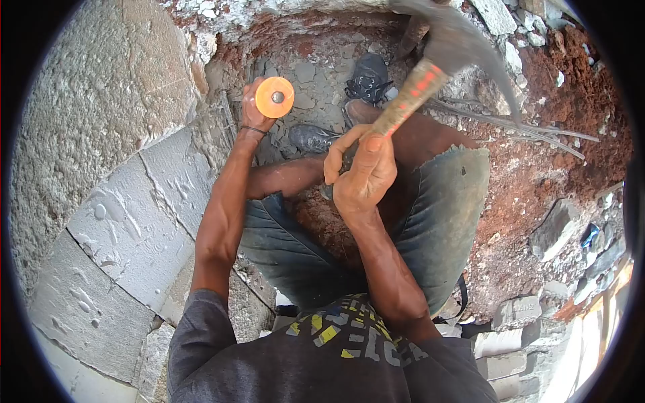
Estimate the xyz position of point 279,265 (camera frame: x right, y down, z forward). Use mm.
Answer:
(-95, 122, 410)

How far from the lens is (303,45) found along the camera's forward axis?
0.475 metres

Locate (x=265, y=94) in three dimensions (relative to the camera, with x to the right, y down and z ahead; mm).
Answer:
(-102, -192, 305)

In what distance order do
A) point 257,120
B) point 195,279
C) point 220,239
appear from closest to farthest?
point 195,279
point 220,239
point 257,120

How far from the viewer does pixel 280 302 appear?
640 mm

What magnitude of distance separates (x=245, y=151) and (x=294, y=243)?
8.26 inches

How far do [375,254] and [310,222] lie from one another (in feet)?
1.180

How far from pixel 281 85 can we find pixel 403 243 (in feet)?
1.125

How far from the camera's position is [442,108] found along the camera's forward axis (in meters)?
0.287

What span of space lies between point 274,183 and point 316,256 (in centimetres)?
18.4

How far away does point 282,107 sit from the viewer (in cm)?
33.7

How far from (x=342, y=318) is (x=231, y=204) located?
0.805 ft

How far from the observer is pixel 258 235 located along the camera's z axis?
39.7 cm

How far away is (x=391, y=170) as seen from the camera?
0.192 metres

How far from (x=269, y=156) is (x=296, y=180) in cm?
27.4

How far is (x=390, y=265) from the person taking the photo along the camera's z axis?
0.269 metres

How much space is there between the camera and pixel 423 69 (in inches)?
3.91

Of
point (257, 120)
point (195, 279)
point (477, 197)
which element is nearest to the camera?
point (477, 197)

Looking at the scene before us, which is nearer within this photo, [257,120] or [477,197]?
[477,197]

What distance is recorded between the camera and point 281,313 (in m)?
0.696

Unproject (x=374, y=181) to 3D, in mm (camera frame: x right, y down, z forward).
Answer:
(48, -25, 197)

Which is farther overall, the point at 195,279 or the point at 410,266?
the point at 410,266
